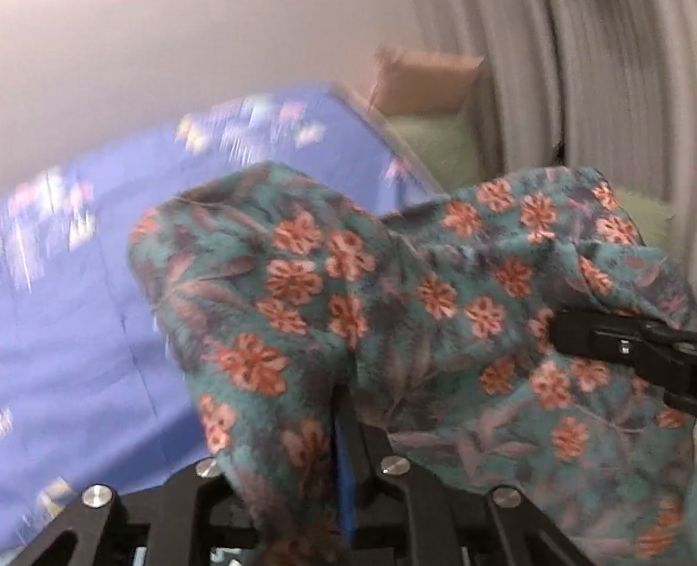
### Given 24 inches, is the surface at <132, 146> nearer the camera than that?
No

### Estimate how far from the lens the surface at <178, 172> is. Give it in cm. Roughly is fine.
78 centimetres

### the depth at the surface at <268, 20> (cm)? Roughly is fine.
90 centimetres

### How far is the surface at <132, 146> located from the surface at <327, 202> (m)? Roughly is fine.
0.92 metres

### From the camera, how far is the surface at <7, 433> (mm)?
371 millimetres

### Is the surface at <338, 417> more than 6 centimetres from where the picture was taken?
Yes

